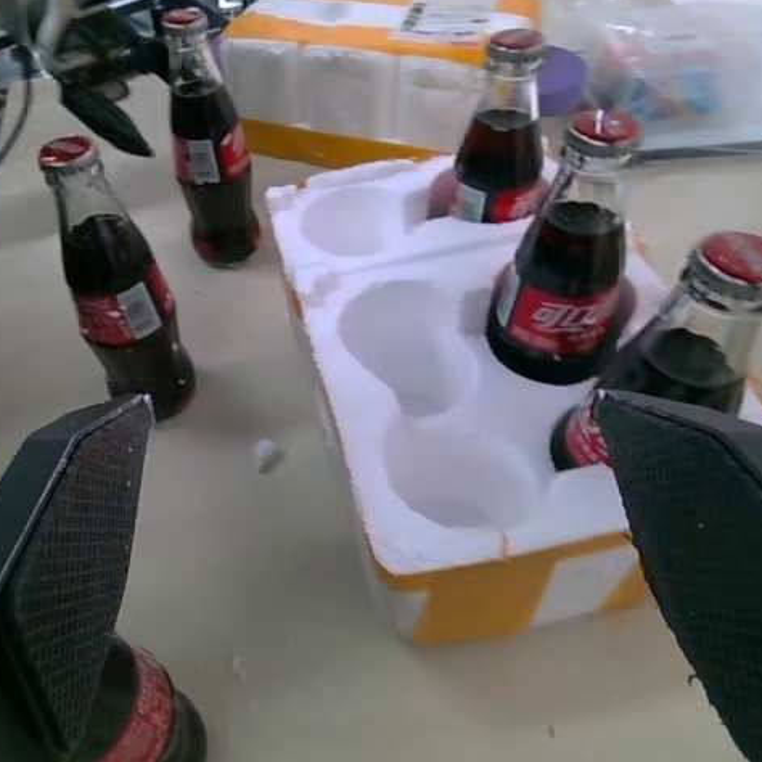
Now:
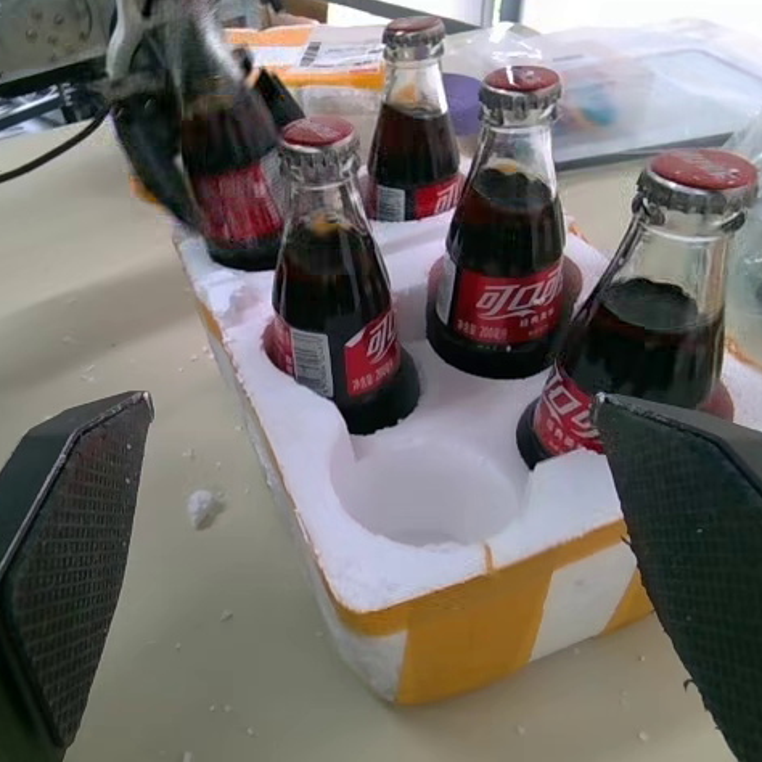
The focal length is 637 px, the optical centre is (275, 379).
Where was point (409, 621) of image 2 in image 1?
[431, 585]
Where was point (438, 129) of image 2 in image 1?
[526, 139]
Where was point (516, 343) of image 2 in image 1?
[564, 354]
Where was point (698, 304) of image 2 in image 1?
[722, 363]
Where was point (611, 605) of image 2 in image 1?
[607, 592]
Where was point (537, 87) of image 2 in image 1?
[618, 138]
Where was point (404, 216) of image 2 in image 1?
[481, 216]
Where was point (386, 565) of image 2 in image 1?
[420, 539]
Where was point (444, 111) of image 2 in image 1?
[535, 119]
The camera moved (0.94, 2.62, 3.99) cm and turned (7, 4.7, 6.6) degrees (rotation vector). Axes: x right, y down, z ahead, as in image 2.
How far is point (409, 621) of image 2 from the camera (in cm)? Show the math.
Match in image 1: (431, 585)
Lens distortion: small
Corrected for the turn = (431, 585) rotated by (-7, -4.7, -6.6) degrees = (410, 653)
Shift in y = 653 - 621 = 32 px
Pixels from centre = 653 - 379 = 274 px
Depth = (focal length * move down - pixels from centre * move ahead) / shift = (637 * 2.62 - 274 * 3.99) / 32 = (1668.94 - 1093.26) / 32 = 575.68 / 32 = 18.0 cm
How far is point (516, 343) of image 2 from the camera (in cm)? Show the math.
Match in image 1: (564, 354)
Lens distortion: small
Corrected for the turn = (564, 354) rotated by (-7, -4.7, -6.6) degrees = (503, 402)
Shift in y = 402 - 343 = 59 px
Pixels from centre = 402 - 379 = 23 px
Depth = (focal length * move down - pixels from centre * move ahead) / shift = (637 * 2.62 - 23 * 3.99) / 59 = (1668.94 - 91.77) / 59 = 1577.17 / 59 = 26.7 cm
